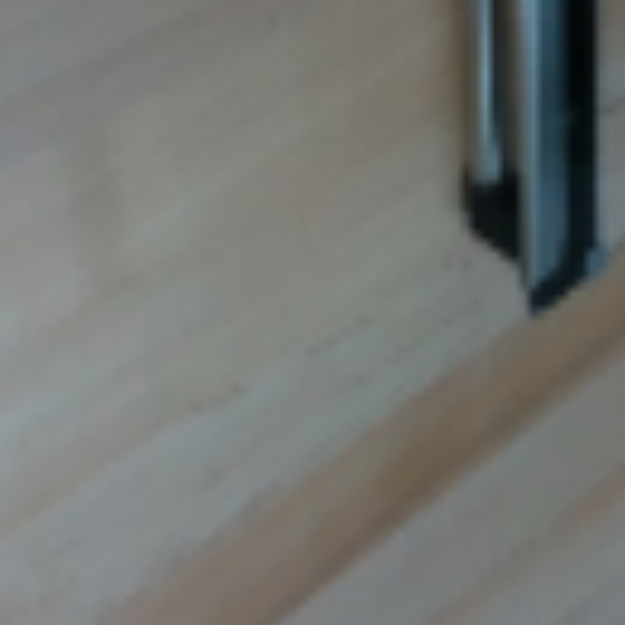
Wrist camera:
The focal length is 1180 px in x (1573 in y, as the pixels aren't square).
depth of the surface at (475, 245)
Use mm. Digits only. 401
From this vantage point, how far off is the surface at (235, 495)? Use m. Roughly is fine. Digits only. 0.37
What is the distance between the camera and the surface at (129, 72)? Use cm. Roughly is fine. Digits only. 32
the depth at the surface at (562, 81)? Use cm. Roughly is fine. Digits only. 36
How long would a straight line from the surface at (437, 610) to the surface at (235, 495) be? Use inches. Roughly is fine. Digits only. 4
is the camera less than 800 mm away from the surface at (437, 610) Yes.
